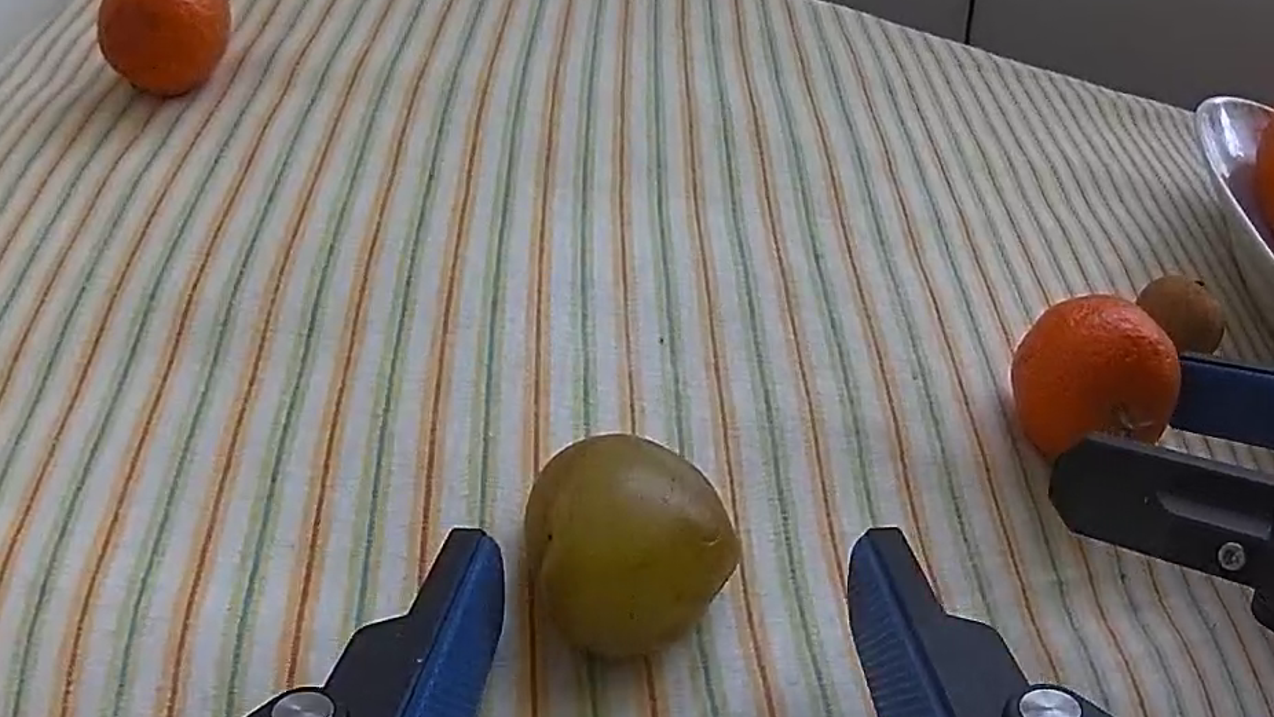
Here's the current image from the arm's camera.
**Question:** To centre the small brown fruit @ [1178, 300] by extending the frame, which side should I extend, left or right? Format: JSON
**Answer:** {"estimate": "right"}

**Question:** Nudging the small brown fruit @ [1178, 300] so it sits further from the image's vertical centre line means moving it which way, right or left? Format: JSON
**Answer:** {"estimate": "right"}

